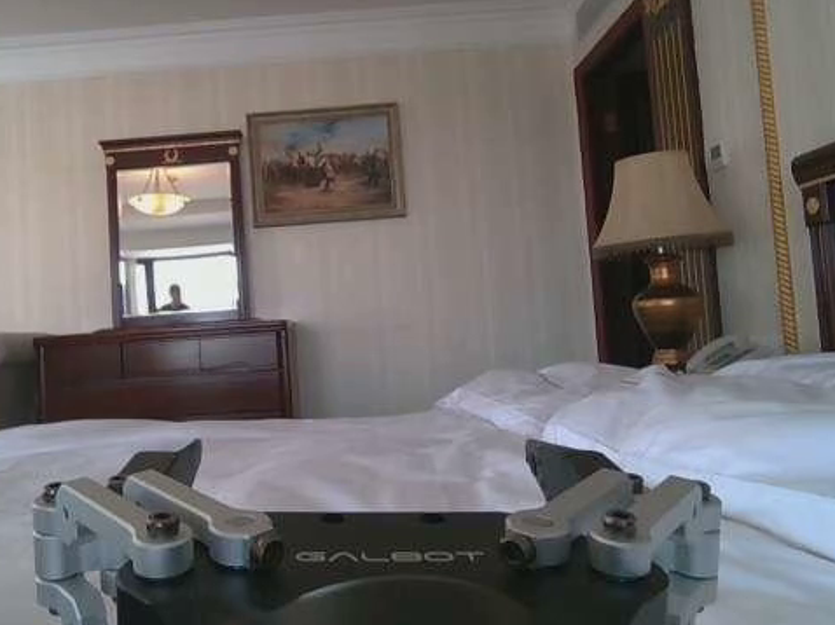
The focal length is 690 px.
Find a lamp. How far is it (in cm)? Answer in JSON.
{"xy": [661, 212], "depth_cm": 215.6}
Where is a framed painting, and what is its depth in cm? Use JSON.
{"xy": [327, 164], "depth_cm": 357.2}
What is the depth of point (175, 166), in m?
3.55
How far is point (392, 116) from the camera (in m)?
3.58
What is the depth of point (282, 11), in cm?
351.4
